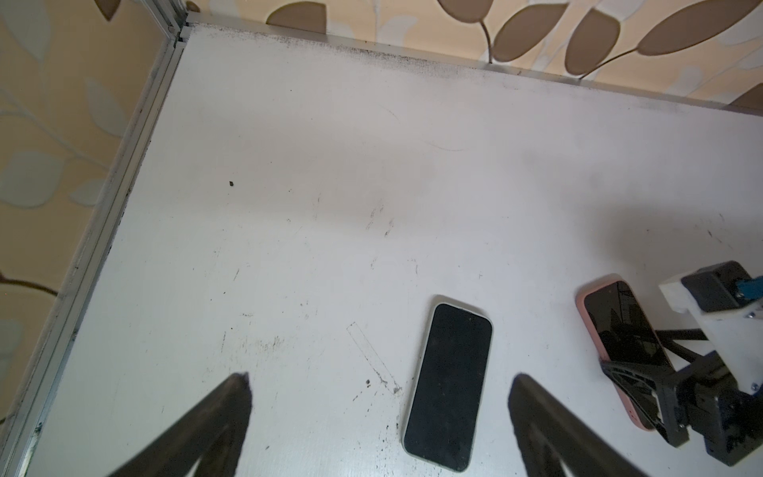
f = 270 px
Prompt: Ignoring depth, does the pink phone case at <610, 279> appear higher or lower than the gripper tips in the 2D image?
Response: higher

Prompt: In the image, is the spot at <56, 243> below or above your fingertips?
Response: above

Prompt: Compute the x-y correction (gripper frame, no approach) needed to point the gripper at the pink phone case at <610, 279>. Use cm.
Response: right by 30.1; down by 11.4

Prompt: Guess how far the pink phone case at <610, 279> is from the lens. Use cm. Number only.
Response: 34.7

